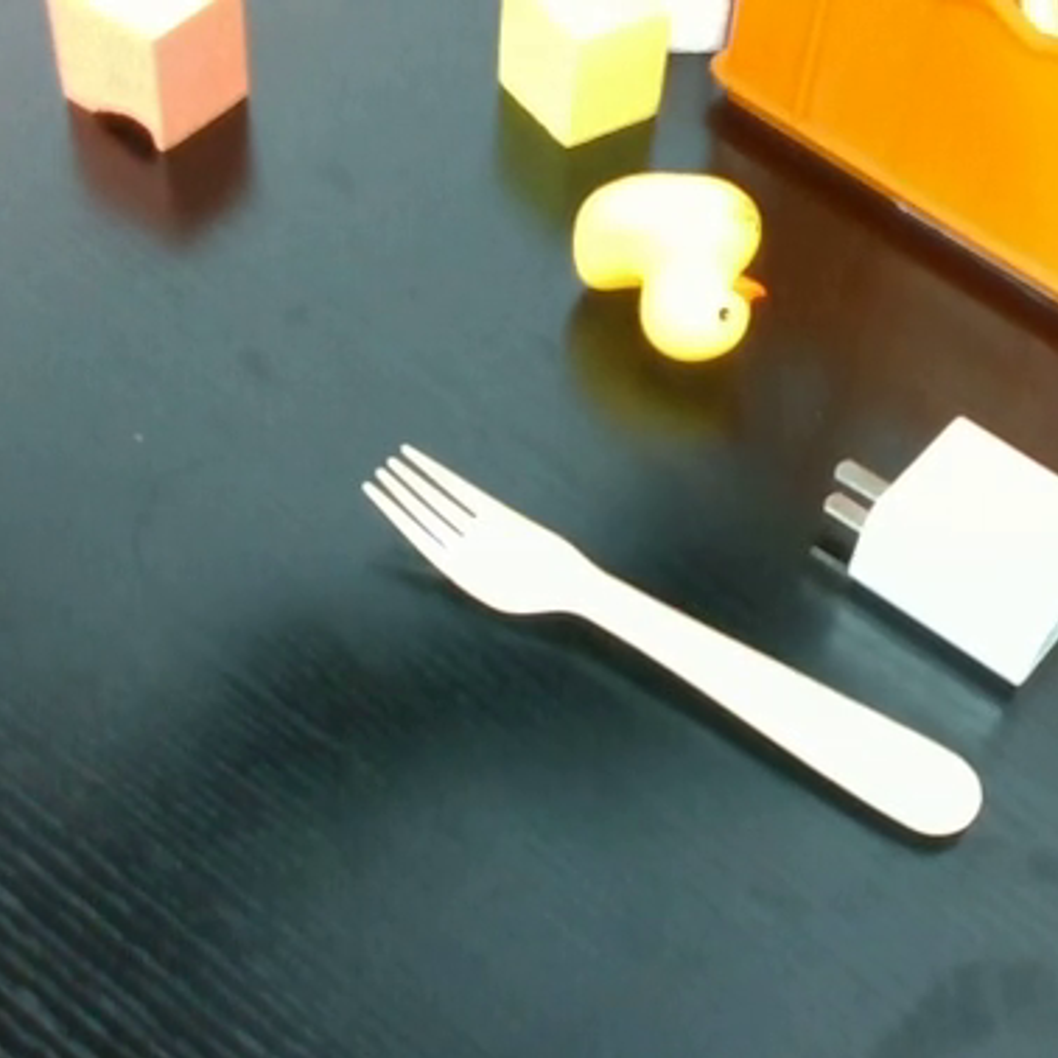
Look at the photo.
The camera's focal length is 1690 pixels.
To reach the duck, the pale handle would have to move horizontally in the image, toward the left.
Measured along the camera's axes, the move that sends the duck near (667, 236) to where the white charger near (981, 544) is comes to 0.076 meters to the right, 0.084 meters down and 0.038 meters back.
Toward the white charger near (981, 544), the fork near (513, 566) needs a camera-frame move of 0.112 meters to the right, 0.005 meters up and 0.001 meters back.
